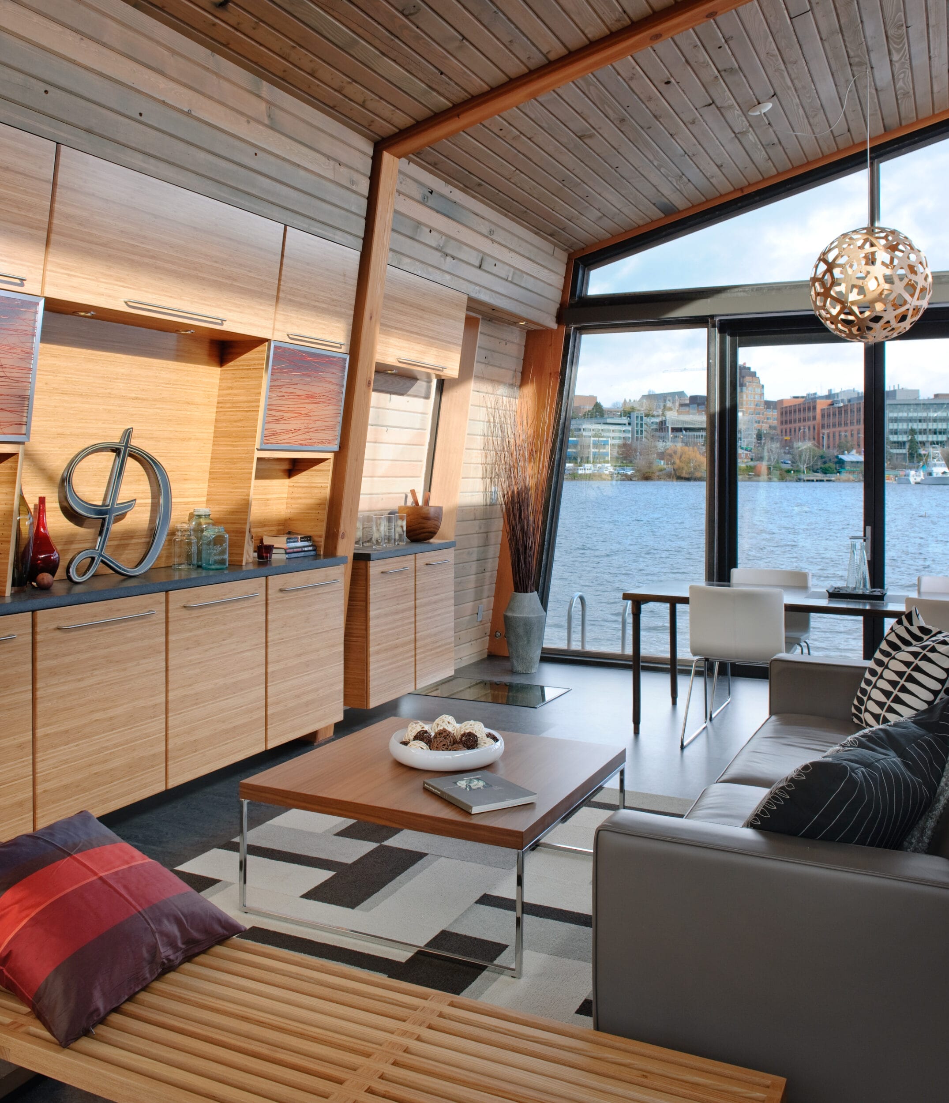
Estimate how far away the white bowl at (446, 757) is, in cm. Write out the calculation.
Endpoints: (389, 749), (504, 749)
Real size ≈ 33.2 cm
Size in the image = 504 - 389 = 115 px
Focal length ≈ 970 px
Distance from the camera = focal length * real size / size in the image = 970 * 33.2 / 115 = 280.0 cm
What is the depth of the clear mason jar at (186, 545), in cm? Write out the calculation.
Endpoints: (184, 522), (184, 568)
Real size ≈ 19.7 cm
Size in the image = 568 - 522 = 46 px
Distance from the camera = focal length * real size / size in the image = 970 * 19.7 / 46 = 415.4 cm
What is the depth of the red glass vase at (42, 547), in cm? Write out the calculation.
Endpoints: (44, 497), (35, 584)
Real size ≈ 30.8 cm
Size in the image = sqrt((44 - 35)^2 + (584 - 497)^2) = 87 px
Distance from the camera = focal length * real size / size in the image = 970 * 30.8 / 87 = 343.4 cm
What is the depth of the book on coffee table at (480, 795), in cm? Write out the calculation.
Endpoints: (423, 782), (536, 796)
Real size ≈ 30.3 cm
Size in the image = sqrt((536 - 423)^2 + (796 - 782)^2) = 114 px
Distance from the camera = focal length * real size / size in the image = 970 * 30.3 / 114 = 257.8 cm
